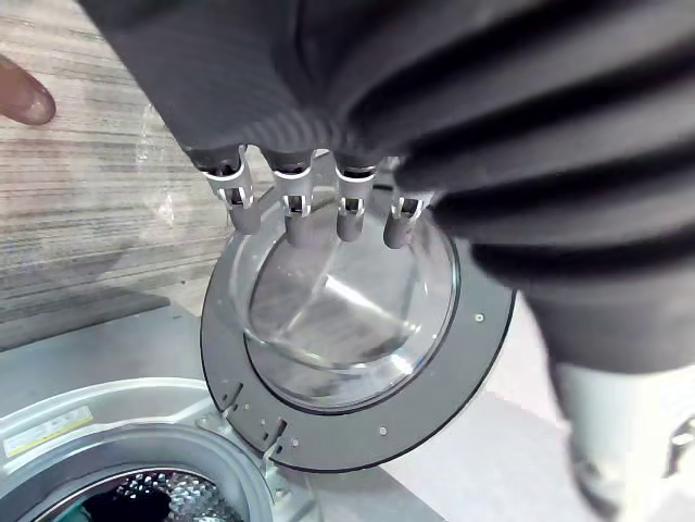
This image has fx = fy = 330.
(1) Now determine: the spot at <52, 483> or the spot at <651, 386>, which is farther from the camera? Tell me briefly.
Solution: Farther: the spot at <52, 483>
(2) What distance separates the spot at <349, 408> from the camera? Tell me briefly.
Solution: Around 381 millimeters.
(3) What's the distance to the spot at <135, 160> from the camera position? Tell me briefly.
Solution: It's roughly 607 millimeters from the lens.
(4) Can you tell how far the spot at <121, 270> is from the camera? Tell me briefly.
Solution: 660 millimeters, roughly.
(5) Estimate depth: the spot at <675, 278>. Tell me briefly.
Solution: It's about 55 millimeters away.
